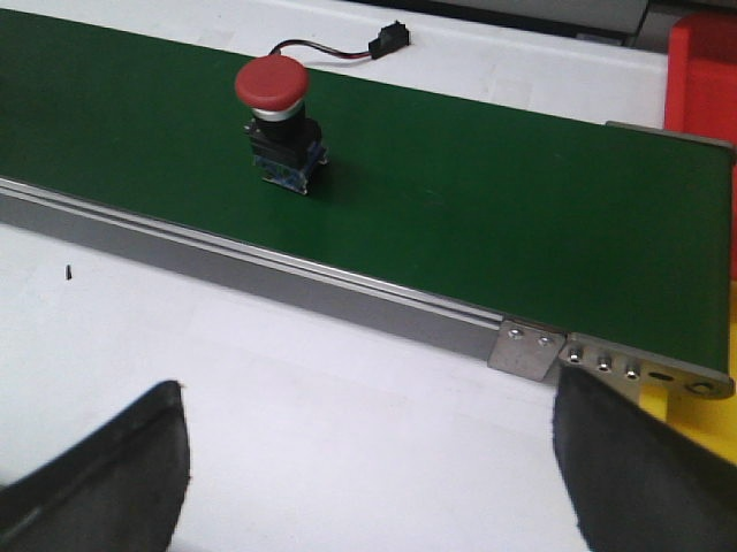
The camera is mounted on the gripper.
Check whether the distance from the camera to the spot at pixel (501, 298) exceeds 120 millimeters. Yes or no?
Yes
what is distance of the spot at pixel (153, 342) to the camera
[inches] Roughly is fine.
15 inches
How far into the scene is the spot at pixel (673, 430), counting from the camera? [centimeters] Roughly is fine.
9 centimeters
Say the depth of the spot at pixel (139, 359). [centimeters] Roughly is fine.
37 centimeters
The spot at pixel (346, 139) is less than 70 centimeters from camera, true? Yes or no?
Yes
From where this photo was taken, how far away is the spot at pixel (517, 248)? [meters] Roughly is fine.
0.32 meters
